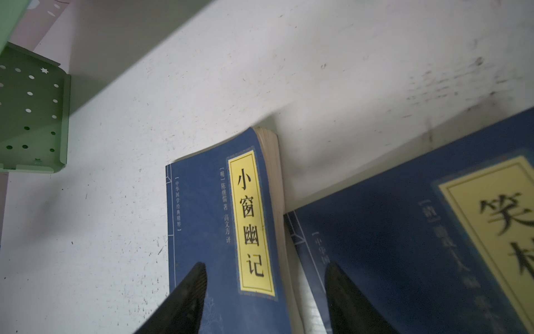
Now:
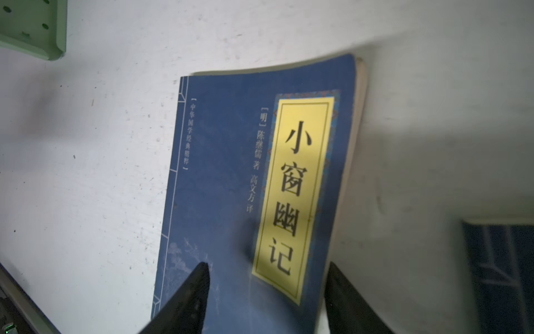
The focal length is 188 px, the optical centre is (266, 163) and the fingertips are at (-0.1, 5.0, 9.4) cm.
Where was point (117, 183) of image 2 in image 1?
[106, 254]
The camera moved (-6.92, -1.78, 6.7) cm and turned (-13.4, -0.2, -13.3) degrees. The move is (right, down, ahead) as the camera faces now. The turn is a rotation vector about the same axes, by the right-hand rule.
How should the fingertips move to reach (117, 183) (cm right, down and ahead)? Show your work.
Same point in image 1: (106, 254)
Lens distortion: small, but non-square pixels can throw off triangulation
Estimated depth ≈ 19.0 cm
Right of the camera = (x - centre x) * depth / focal length = (117 - 266) * 19.0 / 188 = -15.1 cm
Down from the camera = (y - centre y) * depth / focal length = (183 - 163) * 19.0 / 188 = 2.0 cm
Offset = (right, down, depth) - fingertips = (-15.1, 2.0, 19.0) - (-0.1, 5.0, 9.4) = (-15.0, -3.0, 9.6) cm
If I closed now, would that point be between the fingertips? no
